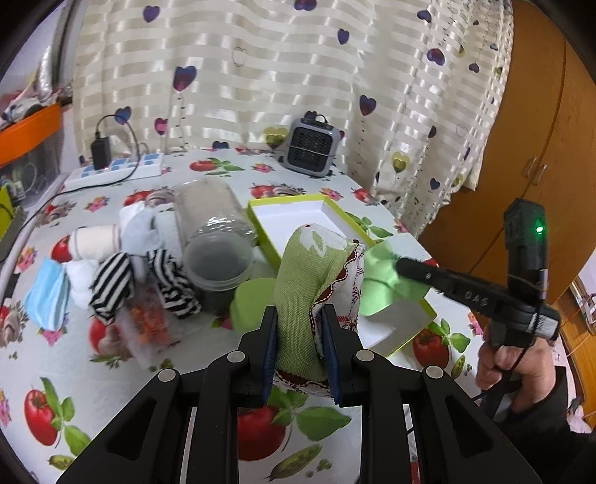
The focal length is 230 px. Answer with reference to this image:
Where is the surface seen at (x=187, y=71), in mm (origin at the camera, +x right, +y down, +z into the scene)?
(-247, -408, 349)

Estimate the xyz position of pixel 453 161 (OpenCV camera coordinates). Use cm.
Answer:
(61.9, -36.5, 70.0)

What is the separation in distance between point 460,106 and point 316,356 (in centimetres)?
97.9

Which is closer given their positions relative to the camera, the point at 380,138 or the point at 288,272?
the point at 288,272

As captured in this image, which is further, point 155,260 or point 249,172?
point 249,172

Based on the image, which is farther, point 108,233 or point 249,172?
point 249,172

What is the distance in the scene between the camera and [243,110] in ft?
1.613

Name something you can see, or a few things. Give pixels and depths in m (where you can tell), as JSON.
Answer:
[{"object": "blue face mask", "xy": [47, 294]}, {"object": "clear plastic jar", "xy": [218, 262]}, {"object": "small grey heater", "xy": [313, 146], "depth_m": 0.494}, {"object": "green lid", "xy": [253, 302], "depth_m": 0.185}, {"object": "power strip", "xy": [116, 169], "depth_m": 0.353}]

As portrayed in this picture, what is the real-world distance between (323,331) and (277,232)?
0.842 feet

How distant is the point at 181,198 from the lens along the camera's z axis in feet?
0.923

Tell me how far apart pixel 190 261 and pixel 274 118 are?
0.509 meters

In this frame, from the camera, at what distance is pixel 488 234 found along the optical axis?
738mm

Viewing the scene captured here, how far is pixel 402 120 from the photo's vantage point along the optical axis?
0.574 meters

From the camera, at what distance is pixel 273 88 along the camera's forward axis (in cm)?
47.9

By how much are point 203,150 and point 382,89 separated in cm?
52.6

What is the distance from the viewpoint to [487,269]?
755 millimetres

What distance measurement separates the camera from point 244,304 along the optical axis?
182 millimetres

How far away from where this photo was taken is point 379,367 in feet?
0.228
